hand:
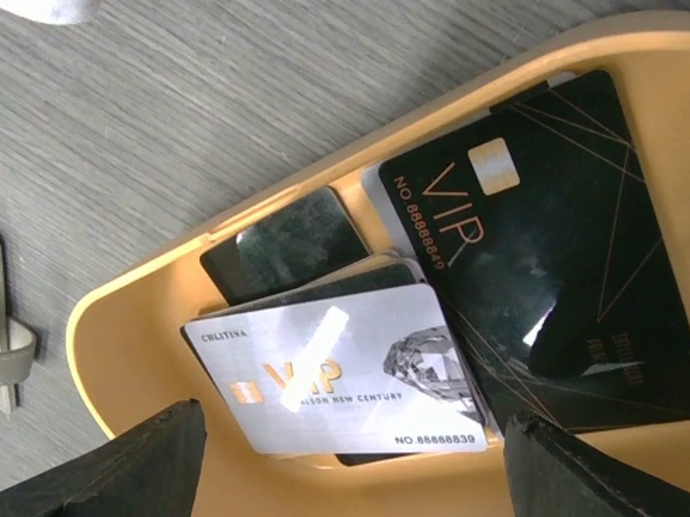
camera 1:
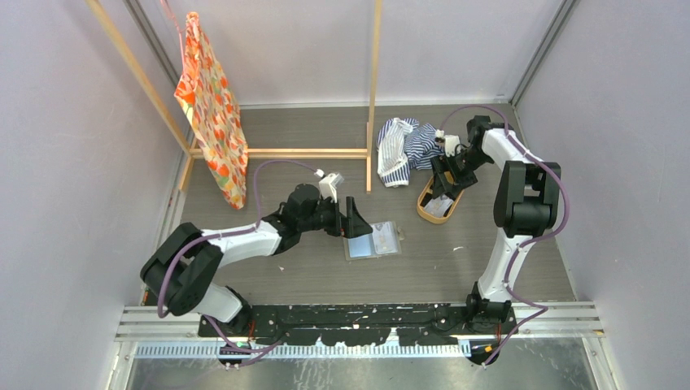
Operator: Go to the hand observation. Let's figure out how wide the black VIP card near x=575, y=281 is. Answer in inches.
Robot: 2.0
